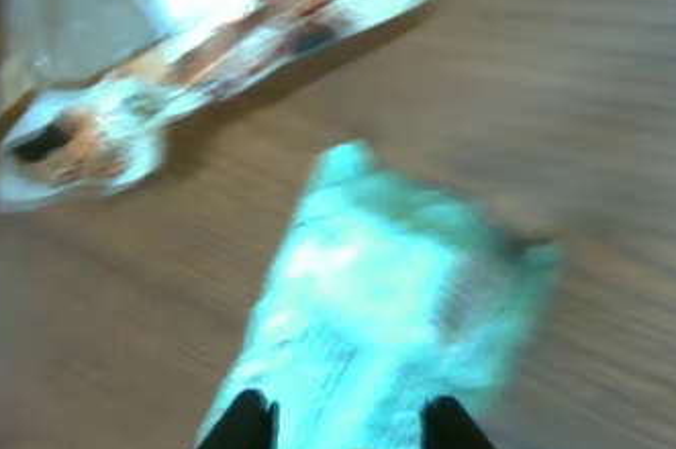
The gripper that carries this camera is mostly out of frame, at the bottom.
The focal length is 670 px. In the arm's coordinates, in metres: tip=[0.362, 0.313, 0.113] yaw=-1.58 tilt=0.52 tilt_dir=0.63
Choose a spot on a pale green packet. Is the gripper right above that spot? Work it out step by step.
Pale green packet: at (407, 290)
Going straight down, the gripper lands at: (481, 302)
Gap right in the image ≈ -0.022 m
Gap up in the image ≈ 0.002 m
Image right, in the arm's axes = (cos(yaw), sin(yaw)) = (cos(-1.58), sin(-1.58)) = (-0.009, -1.000)
Image up, in the arm's axes = (-sin(yaw), cos(yaw)) = (1.000, -0.009)
Move = gap right · image right + gap up · image up = -0.022 · (-0.009, -1.000) + 0.002 · (1.000, -0.009) = (0.002, 0.022) m
Target = tip + move = (0.362, 0.313) + (0.002, 0.022) = (0.364, 0.335) m
Length of the move = √(0.002² + 0.022²) = 0.022 m
Lined up (within 0.02 m)? 0.022 ≥ 0.02, so no
